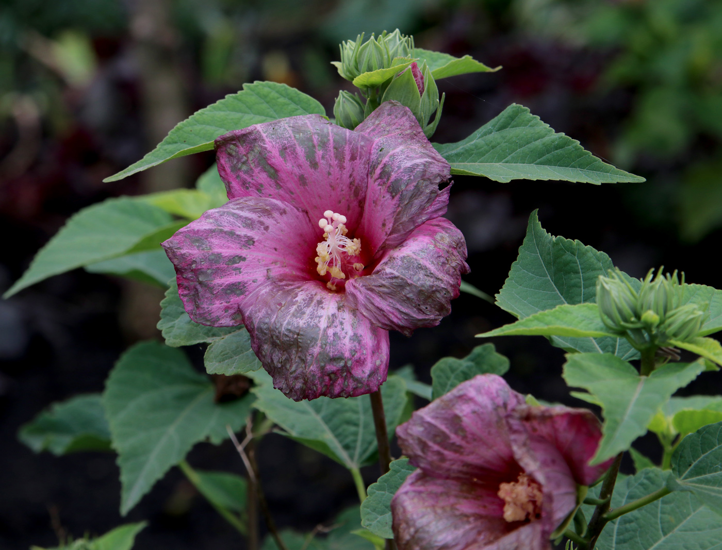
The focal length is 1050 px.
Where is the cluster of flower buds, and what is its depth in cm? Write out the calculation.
Position in the image: (647, 308)
Edge pixels: (596, 294), (702, 324)
Size in pixels = sqrt((702 - 596)**2 + (324 - 294)**2) = 110 px
True size ~ 5.4 cm
Depth = focal length * true size / size in pixels = 1050 * 5.4 / 110 = 51.5 cm
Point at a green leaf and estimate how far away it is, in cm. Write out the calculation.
Position in the image: (227, 120)
Edge pixels: (105, 179), (300, 92)
Size in pixels = sqrt((300 - 105)**2 + (179 - 92)**2) = 214 px
True size ~ 12.2 cm
Depth = focal length * true size / size in pixels = 1050 * 12.2 / 214 = 59.9 cm
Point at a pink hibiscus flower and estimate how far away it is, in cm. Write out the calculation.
Position in the image: (323, 247)
Edge pixels: (252, 344), (419, 128)
Size in pixels = sqrt((419 - 252)**2 + (344 - 128)**2) = 273 px
True size ~ 14.4 cm
Depth = focal length * true size / size in pixels = 1050 * 14.4 / 273 = 55.4 cm
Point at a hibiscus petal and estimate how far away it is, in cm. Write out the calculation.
Position in the image: (299, 165)
Edge pixels: (216, 151), (366, 177)
Size in pixels = sqrt((366 - 216)**2 + (177 - 151)**2) = 152 px
True size ~ 8.3 cm
Depth = focal length * true size / size in pixels = 1050 * 8.3 / 152 = 57.3 cm
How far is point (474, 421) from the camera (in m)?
0.514
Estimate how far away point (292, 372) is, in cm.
52.3
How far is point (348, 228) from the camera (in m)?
0.610
